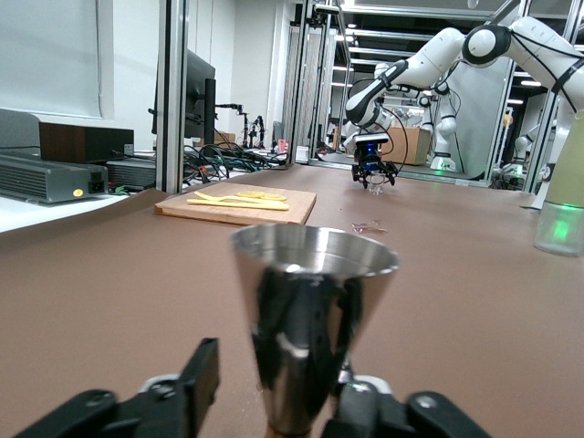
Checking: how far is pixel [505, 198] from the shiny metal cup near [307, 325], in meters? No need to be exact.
1.51 meters
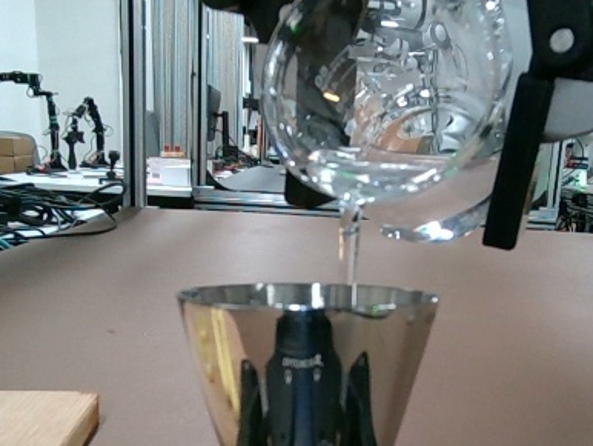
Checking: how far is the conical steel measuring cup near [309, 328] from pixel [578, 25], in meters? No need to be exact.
0.15 meters
